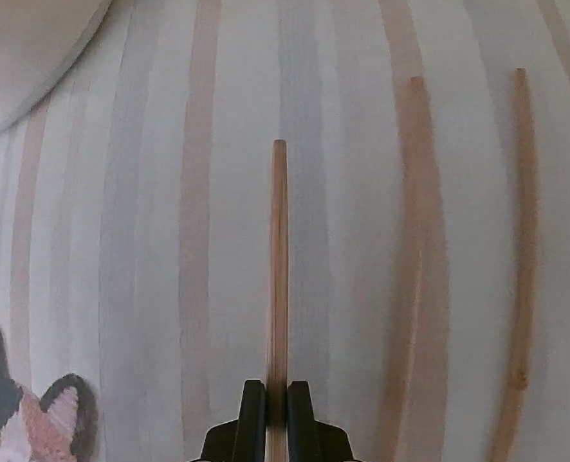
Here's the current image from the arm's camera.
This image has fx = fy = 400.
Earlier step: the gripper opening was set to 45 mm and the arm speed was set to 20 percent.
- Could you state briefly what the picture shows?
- The picture shows a black gripper positioned at one of several thin wooden sticks on a striped cloth.
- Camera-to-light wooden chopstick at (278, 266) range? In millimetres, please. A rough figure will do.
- 144 mm
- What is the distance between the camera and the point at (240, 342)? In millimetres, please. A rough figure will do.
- 142 mm
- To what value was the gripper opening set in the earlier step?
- 45 mm
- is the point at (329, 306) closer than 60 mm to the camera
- no
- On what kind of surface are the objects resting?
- They are resting on a pale fabric with stripes.
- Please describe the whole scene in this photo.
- Three thin wooden sticks, resembling chopsticks, lie on a pale striped cloth, and the black gripper jaws at the bottom edge are positioned around the middle one. A pale, rounded object is partly visible in the upper left corner. A pink and dark grey patterned shape appears in the lower left corner.
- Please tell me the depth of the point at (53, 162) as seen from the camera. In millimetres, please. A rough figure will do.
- 171 mm
